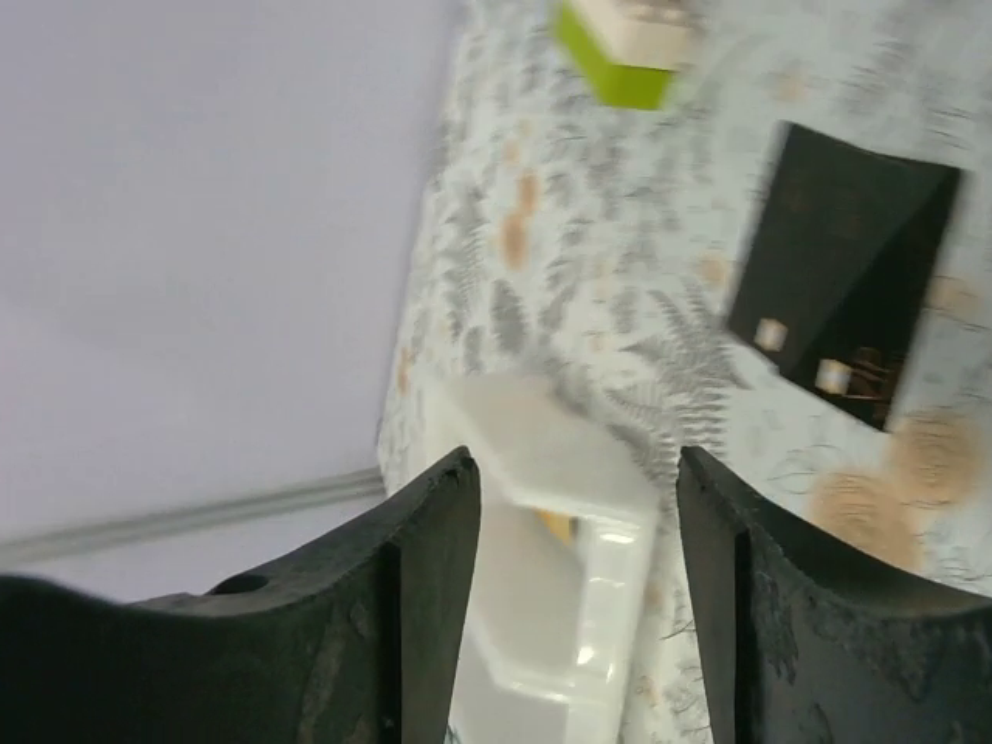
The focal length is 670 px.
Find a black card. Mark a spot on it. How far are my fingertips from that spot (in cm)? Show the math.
Where the fingertips would meet: pixel (577, 462), depth ≈ 14.9 cm
Black card: pixel (861, 202), depth ≈ 21.8 cm
Forward = object depth - fingertip depth = 21.8 - 14.9 = 6.9 cm
Right of the fingertips ≈ 9.2 cm
Down from the fingertips ≈ -7.6 cm
Distance = √(forward² + right² + down²) = √(6.9² + 9.2² + (-7.6)²) = 13.8 cm
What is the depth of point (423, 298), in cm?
68.0
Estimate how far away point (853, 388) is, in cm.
23.0
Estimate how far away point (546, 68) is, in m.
0.397
